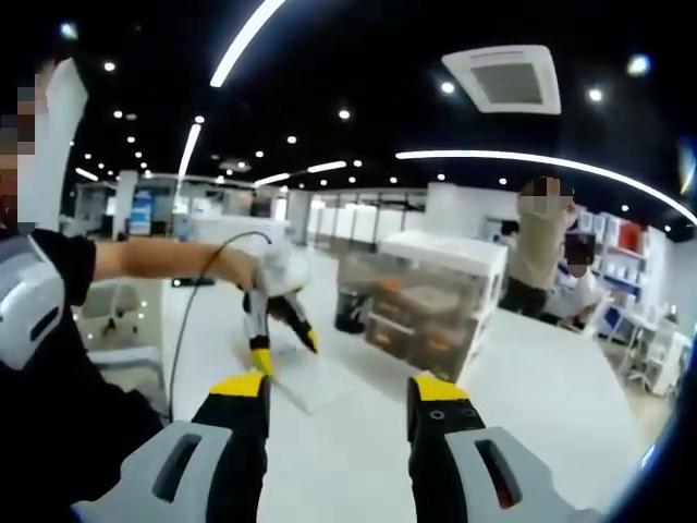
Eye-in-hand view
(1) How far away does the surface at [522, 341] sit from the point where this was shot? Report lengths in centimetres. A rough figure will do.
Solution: About 53 cm.
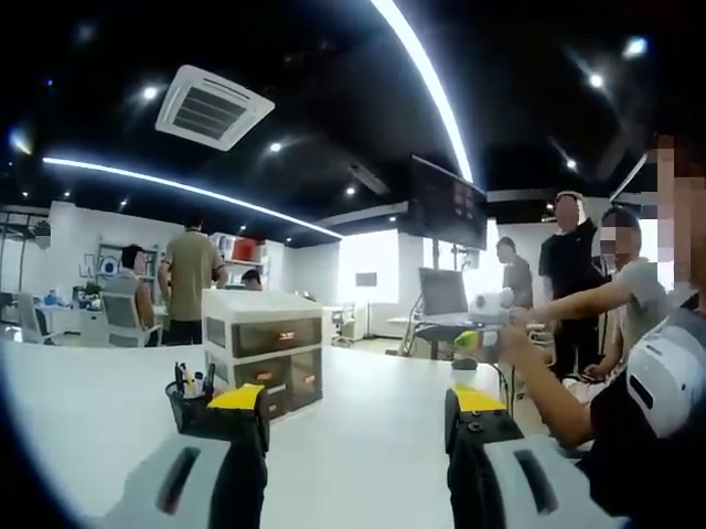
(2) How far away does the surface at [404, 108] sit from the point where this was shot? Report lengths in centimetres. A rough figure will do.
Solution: About 196 cm.
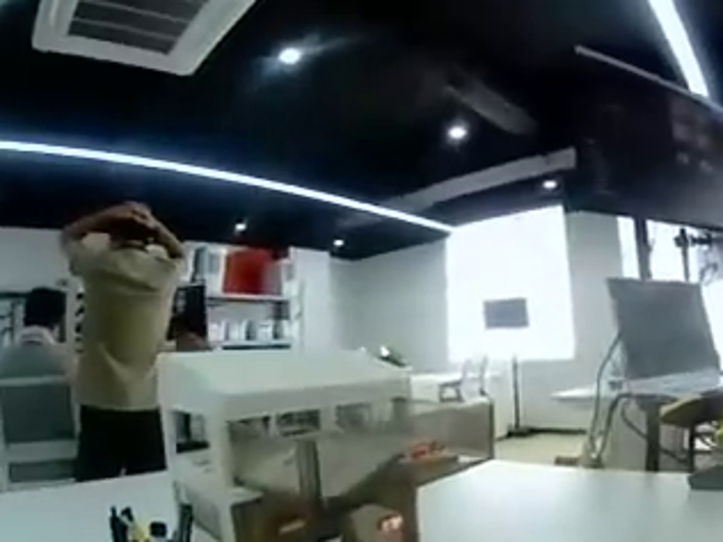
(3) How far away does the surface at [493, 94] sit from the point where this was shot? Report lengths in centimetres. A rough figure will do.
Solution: About 340 cm.
